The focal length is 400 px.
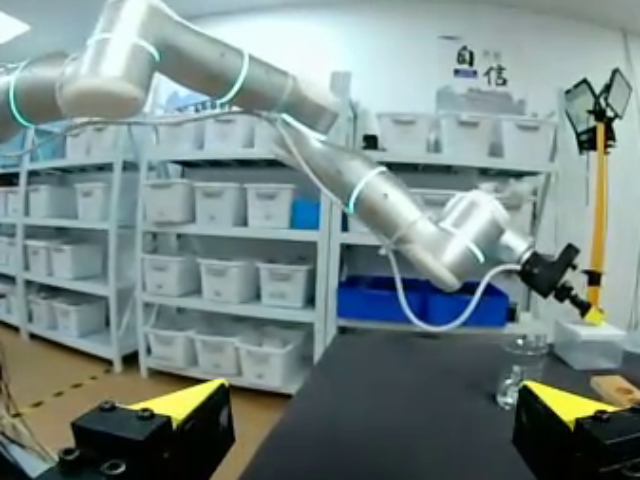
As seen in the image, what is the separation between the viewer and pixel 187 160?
2268 mm

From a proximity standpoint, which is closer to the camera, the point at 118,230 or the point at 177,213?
the point at 177,213

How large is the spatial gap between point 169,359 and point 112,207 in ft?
3.22

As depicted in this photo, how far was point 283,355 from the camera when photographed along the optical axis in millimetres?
2078

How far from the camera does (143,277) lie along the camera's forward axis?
2.28 metres

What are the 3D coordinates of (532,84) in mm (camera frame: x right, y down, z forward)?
(1371, -1049, 2238)

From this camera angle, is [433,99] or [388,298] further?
[433,99]

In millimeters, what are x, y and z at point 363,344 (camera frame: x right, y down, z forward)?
(83, 206, 771)

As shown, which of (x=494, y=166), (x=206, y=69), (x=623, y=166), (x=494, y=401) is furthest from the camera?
(x=623, y=166)

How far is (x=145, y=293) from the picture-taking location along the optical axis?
88.83 inches

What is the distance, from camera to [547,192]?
2.06 meters

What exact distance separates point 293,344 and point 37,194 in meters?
2.29

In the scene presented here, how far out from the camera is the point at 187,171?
8.811 feet

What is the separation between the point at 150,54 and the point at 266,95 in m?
0.22

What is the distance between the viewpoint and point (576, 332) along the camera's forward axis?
56.8 cm

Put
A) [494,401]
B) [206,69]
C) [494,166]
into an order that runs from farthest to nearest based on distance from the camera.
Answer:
[494,166], [206,69], [494,401]

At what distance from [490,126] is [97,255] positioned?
110.78 inches

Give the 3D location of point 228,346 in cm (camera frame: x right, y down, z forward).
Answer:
(-51.1, 57.6, 211.8)

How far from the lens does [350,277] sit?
2395 millimetres

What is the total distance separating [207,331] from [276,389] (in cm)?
57.9

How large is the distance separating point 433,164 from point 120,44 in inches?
66.36

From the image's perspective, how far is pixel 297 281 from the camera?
209.9 centimetres

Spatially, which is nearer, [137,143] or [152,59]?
[152,59]
